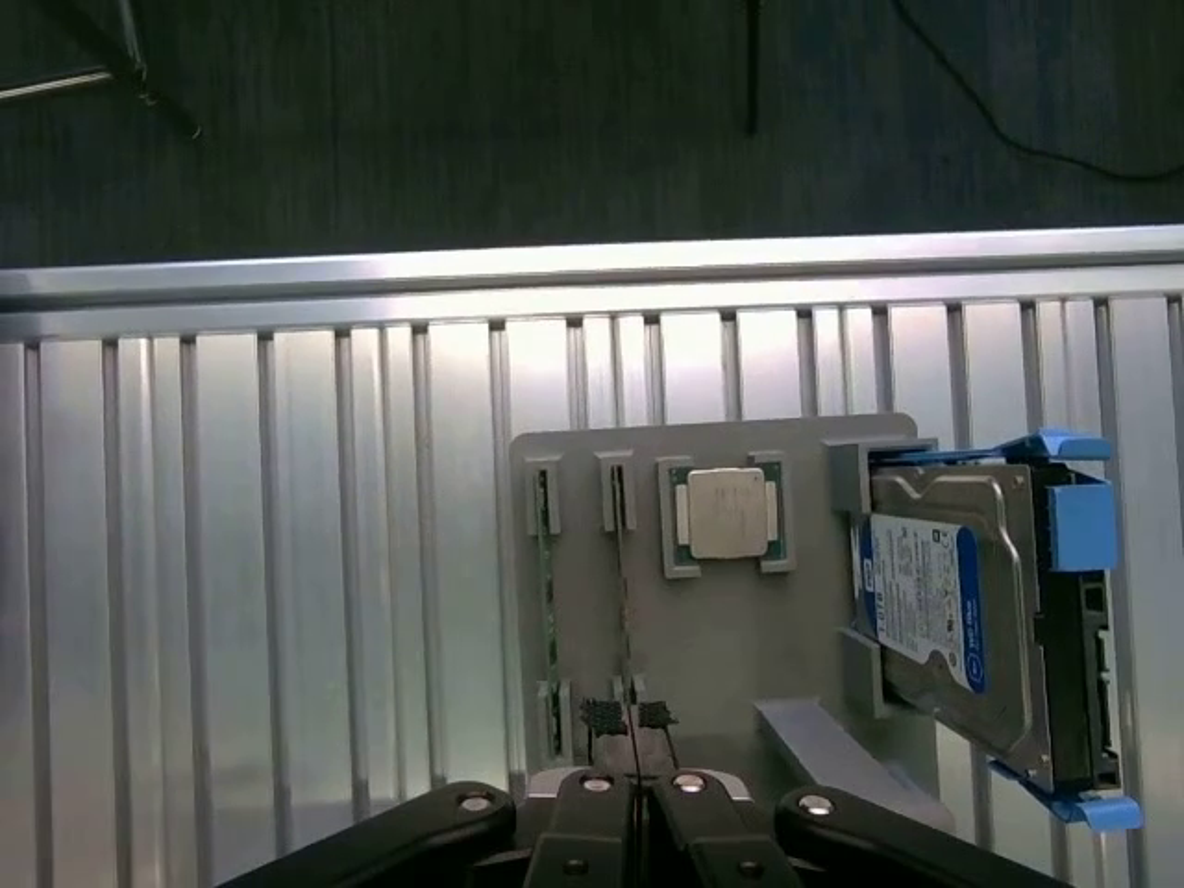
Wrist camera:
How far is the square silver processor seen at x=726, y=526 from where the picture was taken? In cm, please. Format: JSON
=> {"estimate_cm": 35.3}
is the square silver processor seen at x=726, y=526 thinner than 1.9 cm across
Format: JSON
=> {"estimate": false}
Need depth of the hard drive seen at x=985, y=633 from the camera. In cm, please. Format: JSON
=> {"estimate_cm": 24.8}
